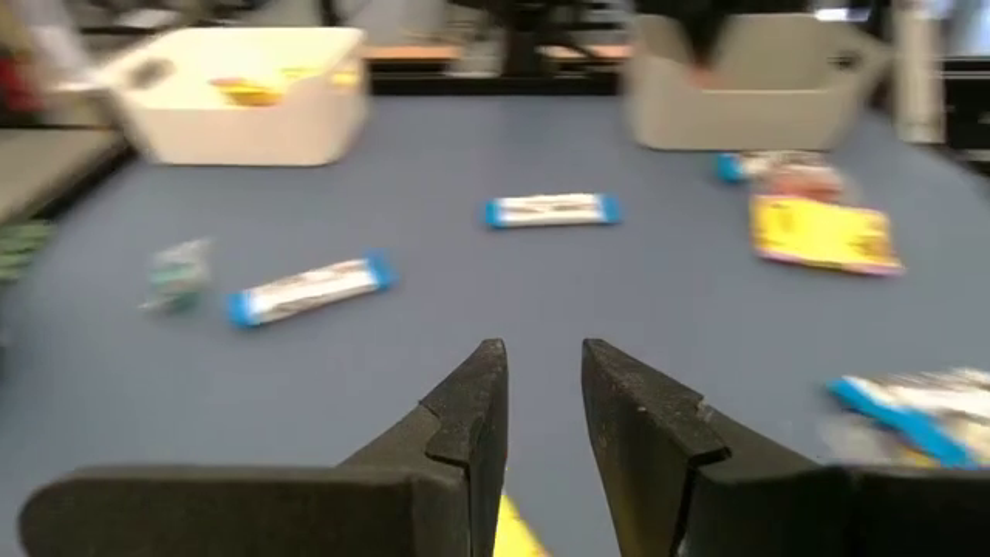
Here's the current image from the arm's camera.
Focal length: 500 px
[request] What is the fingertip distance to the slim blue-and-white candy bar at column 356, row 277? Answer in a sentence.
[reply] From the fingertips, the distance to the slim blue-and-white candy bar at column 356, row 277 comes to 22.8 centimeters.
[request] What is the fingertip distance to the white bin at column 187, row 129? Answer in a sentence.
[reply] From the fingertips, the distance to the white bin at column 187, row 129 comes to 44.1 centimeters.
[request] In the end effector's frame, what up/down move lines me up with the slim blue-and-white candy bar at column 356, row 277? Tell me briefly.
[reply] Move 4.8 centimeters down.
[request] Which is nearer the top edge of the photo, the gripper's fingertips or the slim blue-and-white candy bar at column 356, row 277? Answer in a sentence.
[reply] The slim blue-and-white candy bar at column 356, row 277 is closer to the top edge than the gripper's fingertips.
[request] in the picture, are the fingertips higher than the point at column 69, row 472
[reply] Yes.
